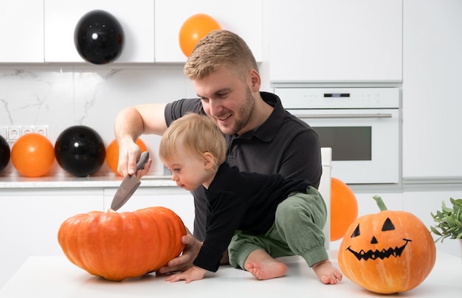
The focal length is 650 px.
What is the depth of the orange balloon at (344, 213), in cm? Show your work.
Edge pixels: (334, 177), (334, 241)
Physical size ≈ 20.9 cm
Size in pixels = 241 - 177 = 64 px
Distance = focal length * physical size / size in pixels = 650 * 20.9 / 64 = 212.3 cm
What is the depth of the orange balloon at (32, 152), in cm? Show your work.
Edge pixels: (32, 132), (32, 177)
Physical size ≈ 24.3 cm
Size in pixels = 177 - 132 = 45 px
Distance = focal length * physical size / size in pixels = 650 * 24.3 / 45 = 351.0 cm
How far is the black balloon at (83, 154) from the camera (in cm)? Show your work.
Edge pixels: (79, 125), (79, 177)
Physical size ≈ 27.8 cm
Size in pixels = 177 - 125 = 52 px
Distance = focal length * physical size / size in pixels = 650 * 27.8 / 52 = 347.5 cm
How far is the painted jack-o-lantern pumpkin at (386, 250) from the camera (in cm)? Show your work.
Edge pixels: (347, 229), (429, 273)
Physical size ≈ 16.9 cm
Size in pixels = sqrt((429 - 347)^2 + (273 - 229)^2) = 93 px
Distance = focal length * physical size / size in pixels = 650 * 16.9 / 93 = 118.1 cm
